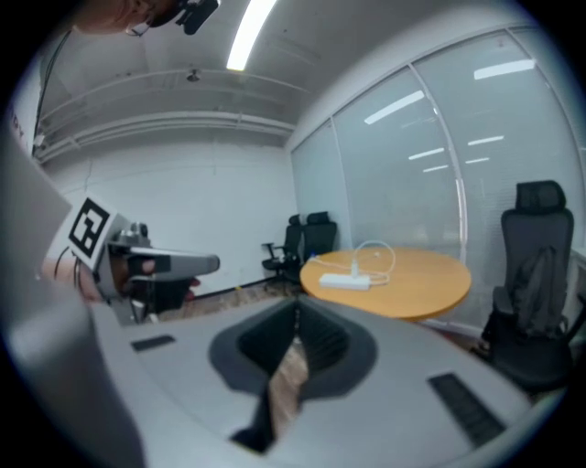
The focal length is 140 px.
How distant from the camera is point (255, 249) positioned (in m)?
2.297

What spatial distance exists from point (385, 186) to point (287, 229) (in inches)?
66.96

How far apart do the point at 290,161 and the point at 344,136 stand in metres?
1.276

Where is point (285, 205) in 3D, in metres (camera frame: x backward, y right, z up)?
(-2.548, -0.194, 0.481)

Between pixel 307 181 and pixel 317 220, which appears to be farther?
pixel 307 181

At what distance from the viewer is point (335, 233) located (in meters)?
1.638

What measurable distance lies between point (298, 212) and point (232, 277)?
5.260 ft

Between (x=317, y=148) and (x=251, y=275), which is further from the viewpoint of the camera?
(x=251, y=275)

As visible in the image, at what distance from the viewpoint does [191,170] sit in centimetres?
180.0

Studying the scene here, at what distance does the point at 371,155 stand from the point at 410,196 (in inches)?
21.39

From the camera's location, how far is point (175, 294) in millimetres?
143

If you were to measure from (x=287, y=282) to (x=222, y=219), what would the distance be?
149.3 centimetres

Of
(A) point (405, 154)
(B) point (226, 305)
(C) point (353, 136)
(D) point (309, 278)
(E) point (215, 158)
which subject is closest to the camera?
(D) point (309, 278)

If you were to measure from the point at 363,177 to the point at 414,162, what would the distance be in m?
0.519

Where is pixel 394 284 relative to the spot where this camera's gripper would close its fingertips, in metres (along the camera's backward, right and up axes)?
(-0.391, 0.430, -0.179)

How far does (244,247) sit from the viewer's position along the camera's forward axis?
7.282 ft

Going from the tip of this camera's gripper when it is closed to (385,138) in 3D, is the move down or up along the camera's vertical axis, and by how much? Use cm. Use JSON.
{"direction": "up", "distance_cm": 89.4}

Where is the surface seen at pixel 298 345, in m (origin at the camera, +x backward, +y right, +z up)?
(-0.962, 0.020, -0.970)

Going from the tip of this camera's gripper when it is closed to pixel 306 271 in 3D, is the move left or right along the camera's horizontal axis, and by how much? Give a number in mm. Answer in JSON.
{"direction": "right", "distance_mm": 71}

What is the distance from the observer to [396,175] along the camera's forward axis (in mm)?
987

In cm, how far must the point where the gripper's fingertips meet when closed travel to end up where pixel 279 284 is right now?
230.8

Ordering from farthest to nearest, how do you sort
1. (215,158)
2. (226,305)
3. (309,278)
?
1. (215,158)
2. (226,305)
3. (309,278)

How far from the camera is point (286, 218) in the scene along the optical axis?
2.554 meters

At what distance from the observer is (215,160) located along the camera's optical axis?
196.9 cm

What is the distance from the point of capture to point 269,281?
2.377 meters

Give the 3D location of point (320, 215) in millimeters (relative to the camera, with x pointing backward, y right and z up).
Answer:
(-1778, 331, 204)

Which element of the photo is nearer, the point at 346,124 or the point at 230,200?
the point at 346,124
